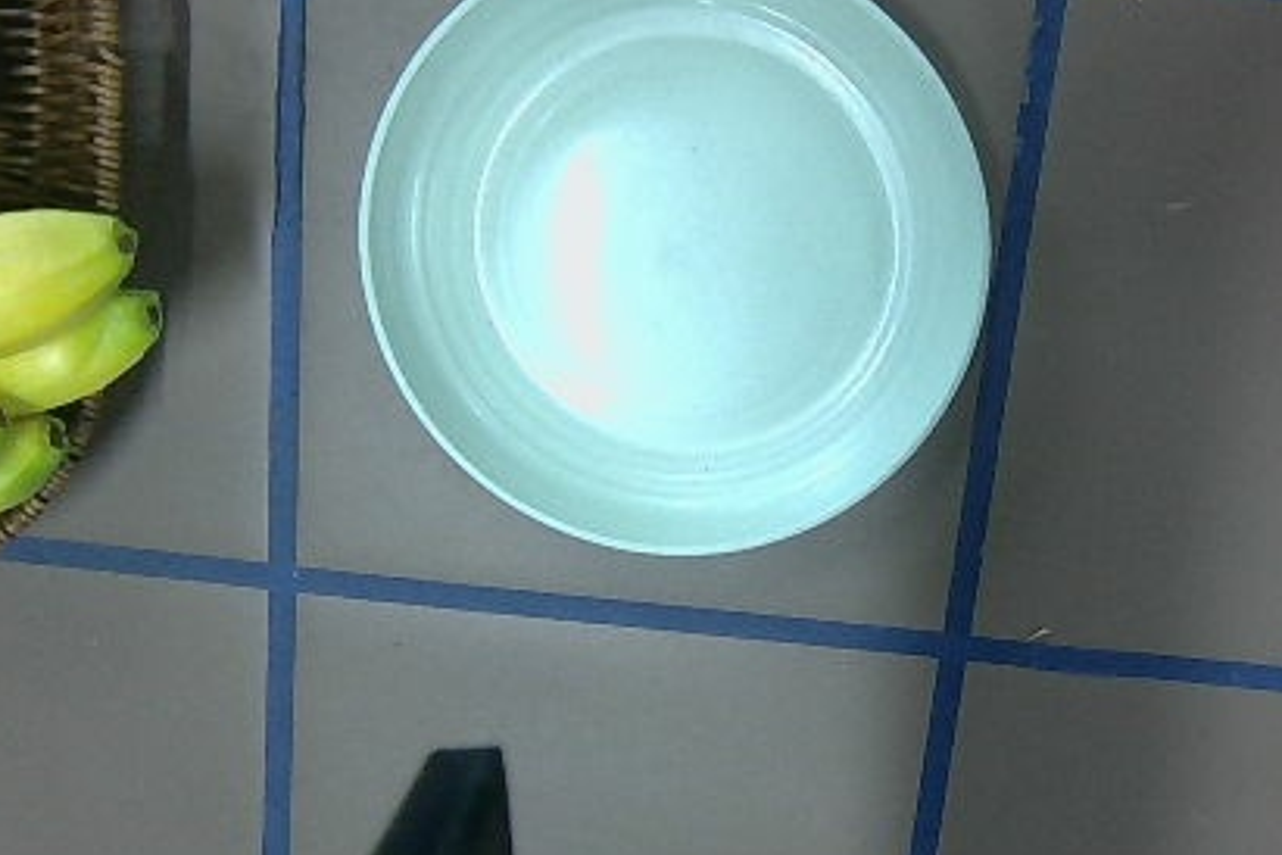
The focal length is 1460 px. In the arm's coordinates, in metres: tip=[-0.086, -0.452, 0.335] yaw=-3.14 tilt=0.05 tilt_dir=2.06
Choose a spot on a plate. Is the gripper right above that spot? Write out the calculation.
Plate: at (675, 216)
Going straight down, the gripper lands at: (877, 292)
Offset right in the picture ≈ -0.065 m
Offset up in the picture ≈ 0.025 m
Picture right, in the arm's axes = (cos(yaw), sin(yaw)) = (cos(-3.14), sin(-3.14)) = (-1.000, -0.002)
Picture up, in the arm's axes = (-sin(yaw), cos(yaw)) = (0.002, -1.000)
Move = offset right × picture right + offset up × picture up = -0.065 × (-1.000, -0.002) + 0.025 × (0.002, -1.000) = (0.065, -0.025) m
Target = tip + move = (-0.086, -0.452) + (0.065, -0.025) = (-0.021, -0.477) m
Length of the move = √(0.065² + (-0.025)²) = 0.070 m
Lined up (within 0.02 m)? 0.070 ≥ 0.02, so no
